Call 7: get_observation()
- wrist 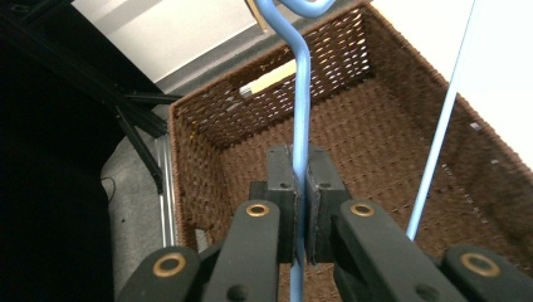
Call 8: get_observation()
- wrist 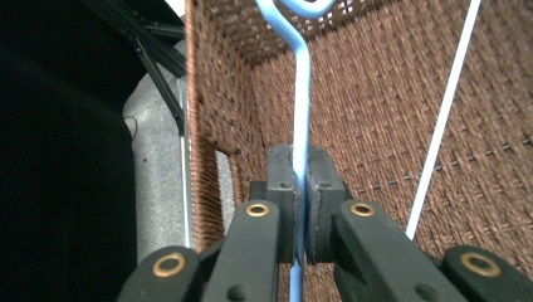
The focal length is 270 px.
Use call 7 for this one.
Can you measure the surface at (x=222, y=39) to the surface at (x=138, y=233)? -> approx. 102.4 centimetres
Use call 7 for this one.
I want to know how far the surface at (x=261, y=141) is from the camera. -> approx. 40.2 centimetres
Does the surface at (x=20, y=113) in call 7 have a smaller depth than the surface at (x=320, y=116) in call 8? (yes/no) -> no
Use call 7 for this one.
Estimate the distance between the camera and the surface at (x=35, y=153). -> approx. 105.1 centimetres
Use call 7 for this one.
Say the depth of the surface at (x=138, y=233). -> approx. 120.4 centimetres
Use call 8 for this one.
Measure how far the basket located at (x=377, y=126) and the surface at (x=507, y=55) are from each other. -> approx. 11.2 centimetres
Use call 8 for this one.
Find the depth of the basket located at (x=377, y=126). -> approx. 24.5 centimetres
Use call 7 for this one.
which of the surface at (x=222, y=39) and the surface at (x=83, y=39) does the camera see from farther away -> the surface at (x=222, y=39)
